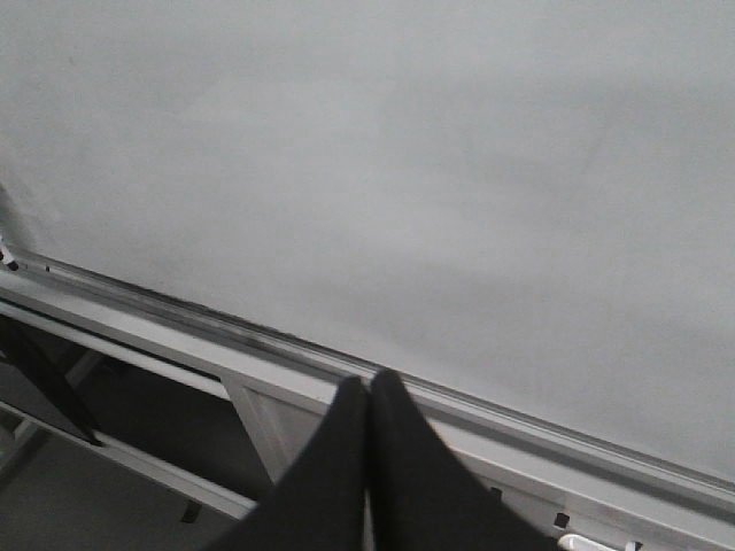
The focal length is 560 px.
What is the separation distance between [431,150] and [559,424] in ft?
0.48

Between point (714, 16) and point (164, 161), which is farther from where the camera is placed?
point (164, 161)

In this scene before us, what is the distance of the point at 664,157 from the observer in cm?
15.3

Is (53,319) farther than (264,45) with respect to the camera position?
Yes

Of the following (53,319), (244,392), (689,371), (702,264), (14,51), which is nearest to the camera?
(702,264)

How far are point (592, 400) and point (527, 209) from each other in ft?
0.33

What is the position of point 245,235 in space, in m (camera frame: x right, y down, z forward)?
(-0.058, -0.013, 0.255)

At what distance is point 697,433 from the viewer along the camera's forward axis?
22.2cm

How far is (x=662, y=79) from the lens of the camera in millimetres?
140

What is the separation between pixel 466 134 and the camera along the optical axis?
0.17m

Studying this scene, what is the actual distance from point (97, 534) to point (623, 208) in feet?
4.11

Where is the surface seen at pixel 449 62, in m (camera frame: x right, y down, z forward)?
(0.022, -0.056, 0.157)

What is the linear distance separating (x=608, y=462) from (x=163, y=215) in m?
0.24

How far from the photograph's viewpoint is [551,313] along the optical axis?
0.21 m

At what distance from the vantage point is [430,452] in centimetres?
8.2

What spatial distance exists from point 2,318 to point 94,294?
0.21m

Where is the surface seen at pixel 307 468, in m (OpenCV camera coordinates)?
(-0.009, 0.028, 0.078)

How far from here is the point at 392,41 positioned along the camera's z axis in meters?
0.16

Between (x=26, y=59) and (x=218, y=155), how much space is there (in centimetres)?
9.2

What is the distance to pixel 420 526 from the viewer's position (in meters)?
0.06

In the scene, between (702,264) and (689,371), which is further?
(689,371)

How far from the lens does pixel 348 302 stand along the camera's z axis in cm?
25.7

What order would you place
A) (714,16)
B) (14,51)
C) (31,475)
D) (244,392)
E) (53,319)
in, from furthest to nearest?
(31,475) → (53,319) → (244,392) → (14,51) → (714,16)
